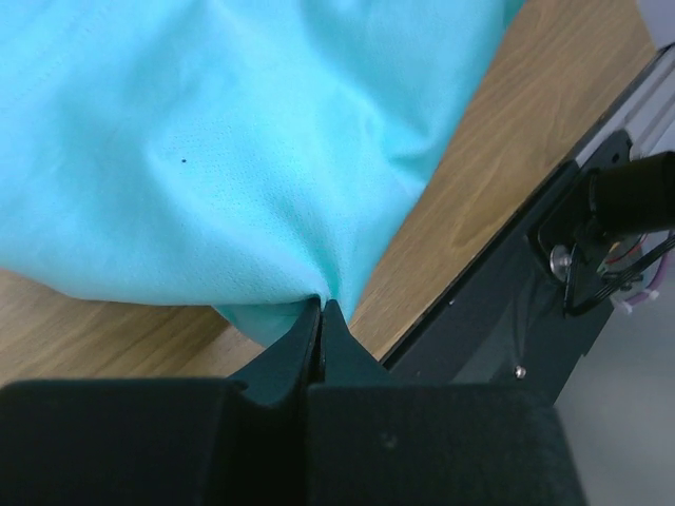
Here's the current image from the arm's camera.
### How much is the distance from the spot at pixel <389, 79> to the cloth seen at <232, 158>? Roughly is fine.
3 inches

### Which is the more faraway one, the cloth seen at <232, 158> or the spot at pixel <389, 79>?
the spot at pixel <389, 79>

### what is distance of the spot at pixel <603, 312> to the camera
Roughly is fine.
14 inches

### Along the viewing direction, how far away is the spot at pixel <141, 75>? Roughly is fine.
6 inches

